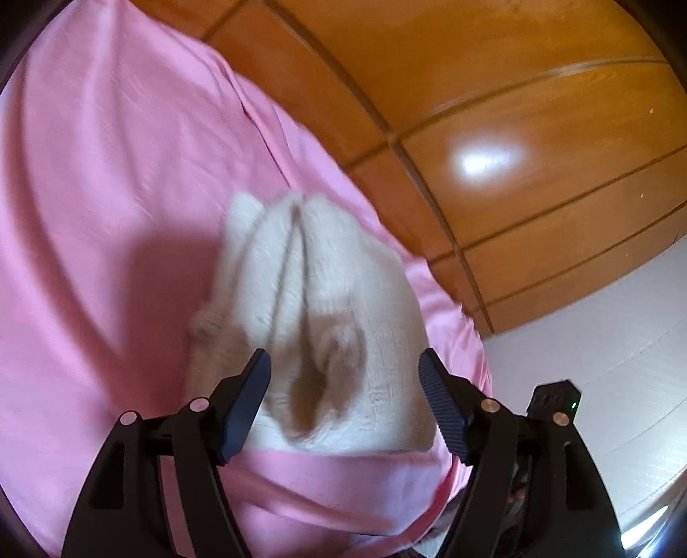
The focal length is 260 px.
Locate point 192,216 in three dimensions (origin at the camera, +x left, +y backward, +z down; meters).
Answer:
(0.121, -0.187, -0.056)

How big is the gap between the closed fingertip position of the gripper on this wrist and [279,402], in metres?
0.05

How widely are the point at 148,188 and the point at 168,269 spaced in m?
0.07

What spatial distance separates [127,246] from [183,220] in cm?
5.5

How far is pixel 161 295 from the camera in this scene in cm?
14.6

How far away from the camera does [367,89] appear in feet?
1.24

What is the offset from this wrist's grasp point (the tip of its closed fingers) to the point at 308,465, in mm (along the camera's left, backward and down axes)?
(26, -53, 117)

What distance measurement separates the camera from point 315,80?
0.36 m

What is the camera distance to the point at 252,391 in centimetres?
9.2

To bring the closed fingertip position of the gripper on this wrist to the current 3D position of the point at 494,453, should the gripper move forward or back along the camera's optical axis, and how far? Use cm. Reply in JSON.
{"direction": "back", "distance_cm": 7.9}

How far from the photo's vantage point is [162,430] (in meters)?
0.06

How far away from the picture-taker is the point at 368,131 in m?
0.45

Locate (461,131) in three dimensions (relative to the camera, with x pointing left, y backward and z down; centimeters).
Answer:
(-23.4, -40.9, -29.5)

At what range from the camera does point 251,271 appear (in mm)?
169

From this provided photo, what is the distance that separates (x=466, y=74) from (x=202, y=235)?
0.48 m

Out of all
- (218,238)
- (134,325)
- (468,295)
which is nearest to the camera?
(134,325)

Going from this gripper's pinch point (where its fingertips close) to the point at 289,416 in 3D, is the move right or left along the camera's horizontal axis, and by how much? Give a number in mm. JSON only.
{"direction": "left", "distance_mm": 31}

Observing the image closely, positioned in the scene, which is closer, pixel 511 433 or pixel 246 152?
pixel 511 433

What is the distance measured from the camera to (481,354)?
796mm

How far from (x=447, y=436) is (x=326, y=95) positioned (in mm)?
511

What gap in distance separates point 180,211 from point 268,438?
0.18 m

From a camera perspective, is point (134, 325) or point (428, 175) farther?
point (428, 175)

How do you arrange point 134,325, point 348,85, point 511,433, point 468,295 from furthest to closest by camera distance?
point 468,295, point 348,85, point 134,325, point 511,433

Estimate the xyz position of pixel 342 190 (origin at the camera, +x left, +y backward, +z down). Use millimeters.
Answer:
(-5, -472, -176)

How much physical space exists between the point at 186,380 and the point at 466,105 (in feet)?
1.82

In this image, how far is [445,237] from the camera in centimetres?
63.8
